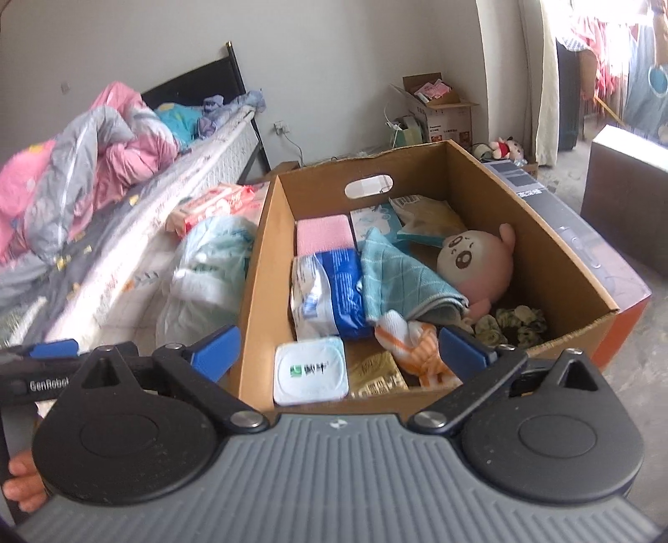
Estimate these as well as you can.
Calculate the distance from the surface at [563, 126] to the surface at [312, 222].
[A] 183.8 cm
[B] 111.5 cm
A

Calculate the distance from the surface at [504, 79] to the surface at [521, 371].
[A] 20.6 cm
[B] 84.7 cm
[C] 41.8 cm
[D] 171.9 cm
D

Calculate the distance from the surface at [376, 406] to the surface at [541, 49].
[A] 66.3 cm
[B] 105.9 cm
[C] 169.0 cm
C

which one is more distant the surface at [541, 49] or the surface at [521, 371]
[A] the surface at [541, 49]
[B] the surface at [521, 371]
A

